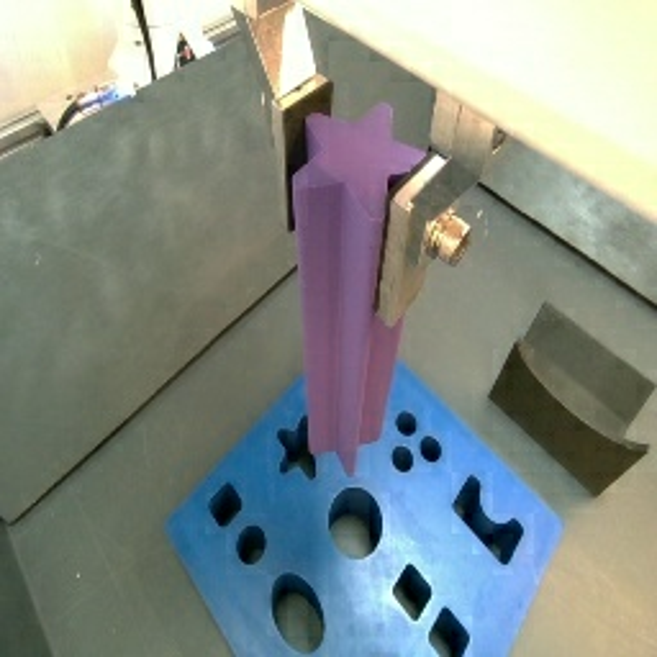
> Can you tell me whether the point at (440, 42) or the blue block at (386, 553) is closer to the camera?
A) the point at (440, 42)
B) the blue block at (386, 553)
A)
> Verify: the point at (386, 219) has smaller depth from the camera than the point at (232, 162).
A) No
B) Yes
B)
> distance camera the point at (273, 491)
A) 33.9 centimetres
B) 49.8 centimetres
C) 73.2 centimetres
D) 107.6 centimetres
A)
> Which one is closer up, the point at (370, 170) or the point at (437, 319)?
A) the point at (437, 319)
B) the point at (370, 170)
B)
> Between the blue block at (386, 553) and the point at (370, 170), how far is it?
A) 25.1 centimetres
B) 45.8 centimetres
A)
> Using depth, how far is the point at (437, 319) from the point at (440, 42)?
A) 43.9 centimetres
B) 30.7 centimetres
C) 89.7 centimetres
D) 62.8 centimetres
A)
> If you stretched a string from the point at (273, 491) straight to the point at (232, 162), how long would it be?
A) 28.9 centimetres
B) 62.7 centimetres
A)
